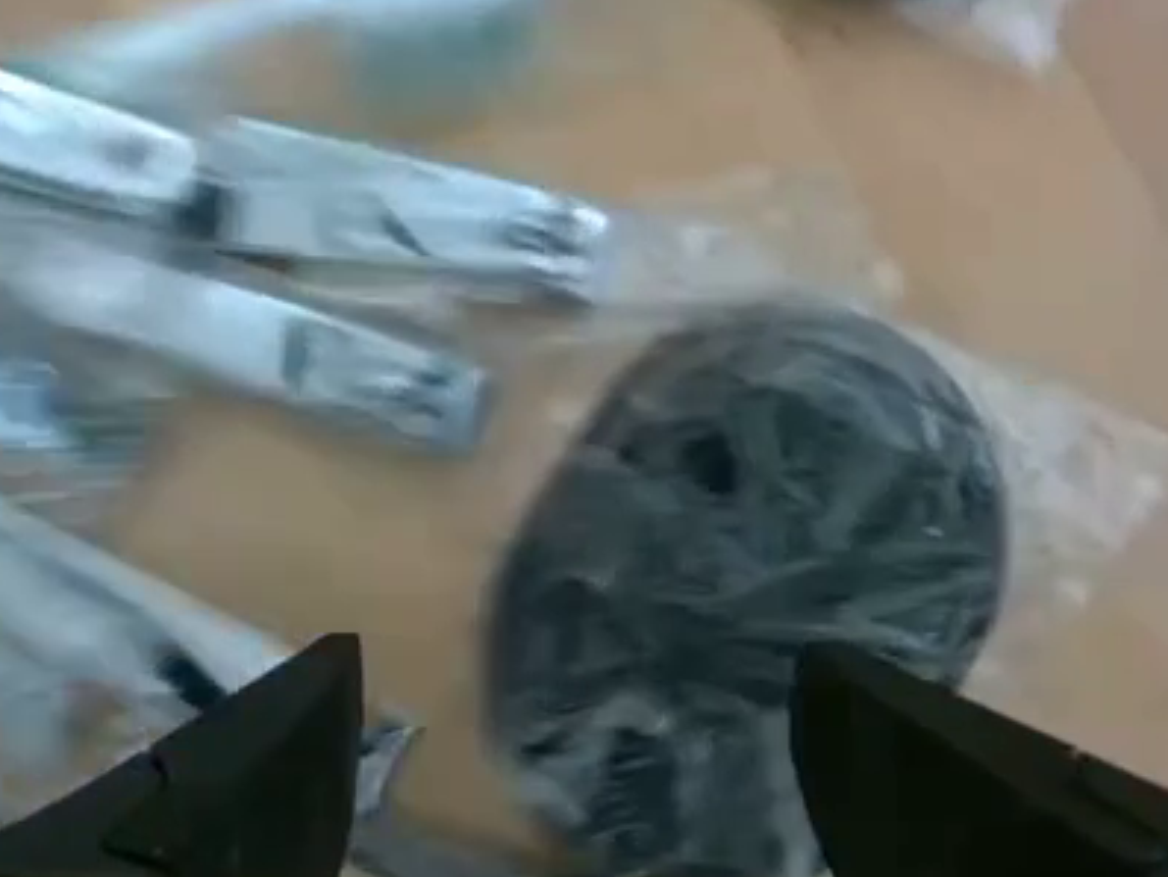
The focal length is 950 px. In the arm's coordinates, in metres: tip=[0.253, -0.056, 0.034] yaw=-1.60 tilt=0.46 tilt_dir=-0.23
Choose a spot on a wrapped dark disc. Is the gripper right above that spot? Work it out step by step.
Wrapped dark disc: pixel (754, 590)
Spot straight below the gripper: (529, 654)
Offset right in the picture ≈ 0.033 m
Offset up in the picture ≈ 0.009 m
Picture right, in the arm's axes = (cos(yaw), sin(yaw)) = (cos(-1.60), sin(-1.60)) = (-0.029, -1.000)
Picture up, in the arm's axes = (-sin(yaw), cos(yaw)) = (1.000, -0.029)
Move = offset right × picture right + offset up × picture up = 0.033 × (-0.029, -1.000) + 0.009 × (1.000, -0.029) = (0.008, -0.033) m
Goal = tip + move = (0.253, -0.056) + (0.008, -0.033) = (0.261, -0.089) m
Distance to move = √(0.008² + (-0.033)²) = 0.034 m
Lined up (within 0.02 m)? 0.034 ≥ 0.02, so no
